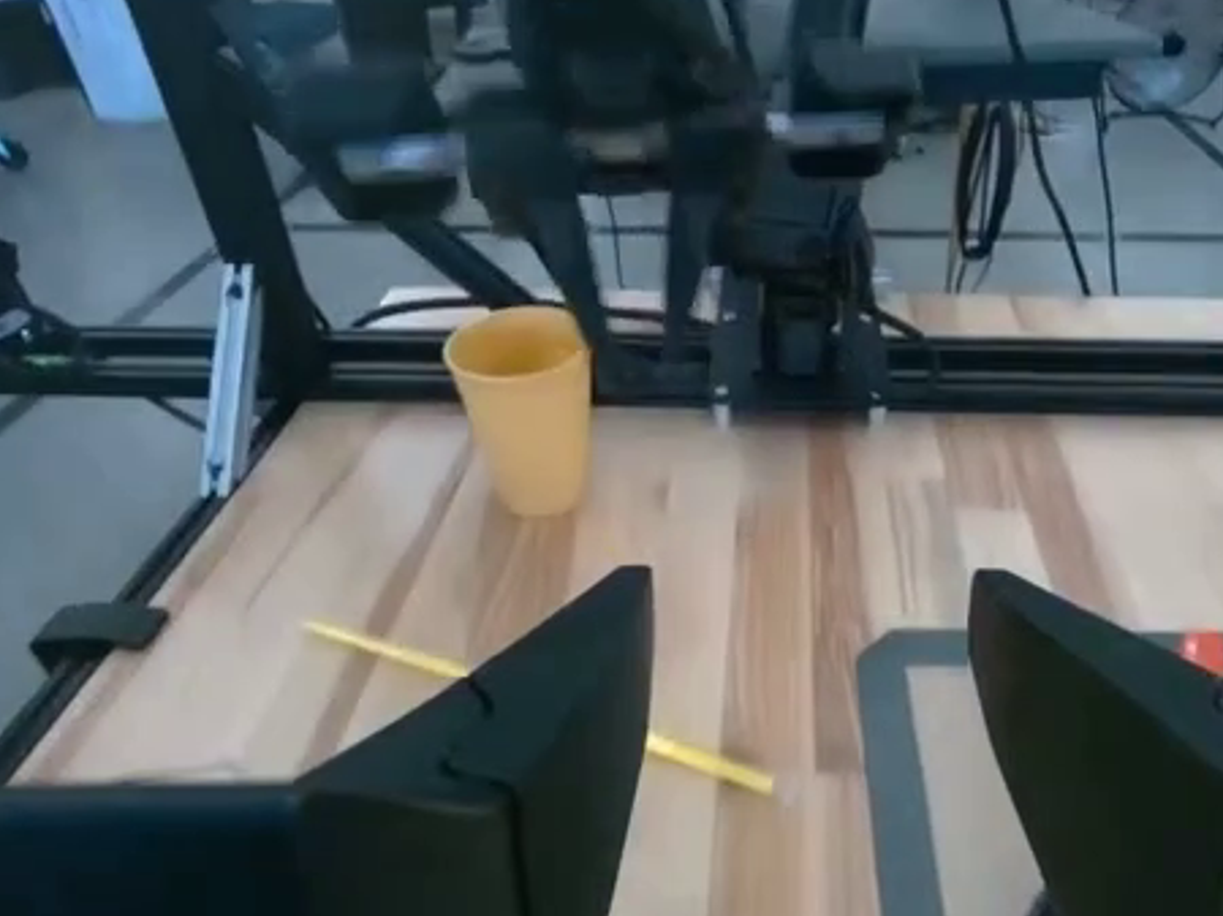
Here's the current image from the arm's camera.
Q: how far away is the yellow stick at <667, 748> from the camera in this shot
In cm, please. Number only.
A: 40.2
